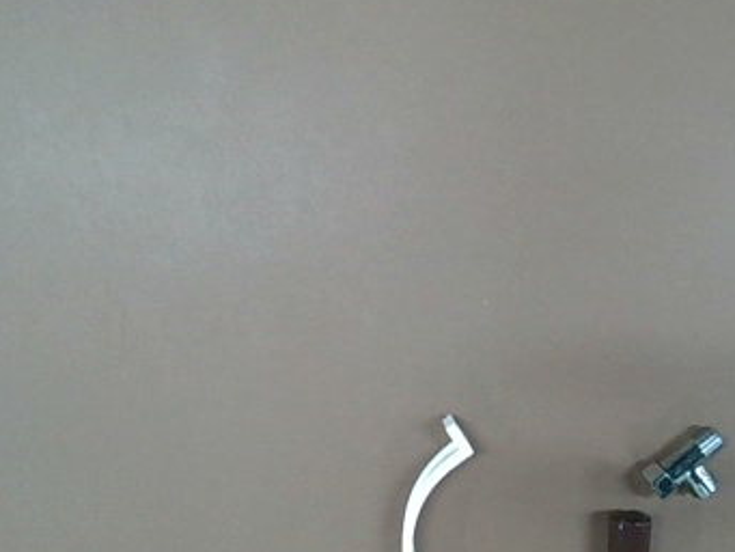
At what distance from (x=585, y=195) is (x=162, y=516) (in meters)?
0.372

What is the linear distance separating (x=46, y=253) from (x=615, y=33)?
417 mm

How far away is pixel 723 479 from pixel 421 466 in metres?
0.216

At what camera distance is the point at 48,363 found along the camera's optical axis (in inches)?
23.67

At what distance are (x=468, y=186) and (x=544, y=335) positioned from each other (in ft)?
0.379

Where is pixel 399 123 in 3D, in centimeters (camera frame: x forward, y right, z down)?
(57.7, 2.3, -10.3)

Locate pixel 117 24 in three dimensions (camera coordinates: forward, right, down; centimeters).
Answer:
(58.9, -16.6, -16.8)

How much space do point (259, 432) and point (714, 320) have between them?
329mm

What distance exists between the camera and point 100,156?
59.3cm

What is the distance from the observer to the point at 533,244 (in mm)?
573

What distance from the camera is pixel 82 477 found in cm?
60.2

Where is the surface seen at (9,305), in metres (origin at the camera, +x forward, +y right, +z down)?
(0.602, -0.245, 0.021)

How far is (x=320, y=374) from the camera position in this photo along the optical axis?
587 millimetres

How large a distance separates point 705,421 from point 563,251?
15.9cm

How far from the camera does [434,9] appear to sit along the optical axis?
0.573 m

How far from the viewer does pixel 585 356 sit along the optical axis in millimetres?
572

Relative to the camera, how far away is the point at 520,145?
0.571 meters

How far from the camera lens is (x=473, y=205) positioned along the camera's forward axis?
57.5 cm
